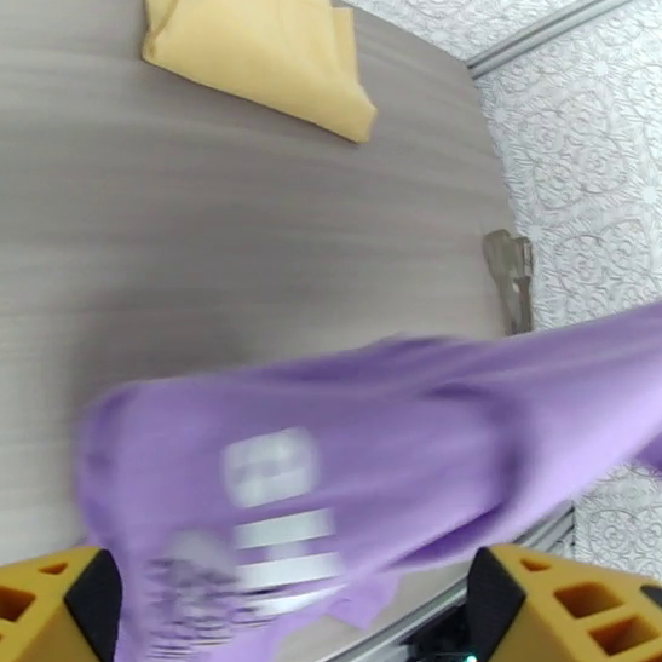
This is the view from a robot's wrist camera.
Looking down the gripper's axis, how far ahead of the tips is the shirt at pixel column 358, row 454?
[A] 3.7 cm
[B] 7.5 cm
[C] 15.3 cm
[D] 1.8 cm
[B]
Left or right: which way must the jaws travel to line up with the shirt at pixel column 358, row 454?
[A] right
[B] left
[A]
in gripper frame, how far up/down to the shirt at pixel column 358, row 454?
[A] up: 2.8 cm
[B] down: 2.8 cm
[B]
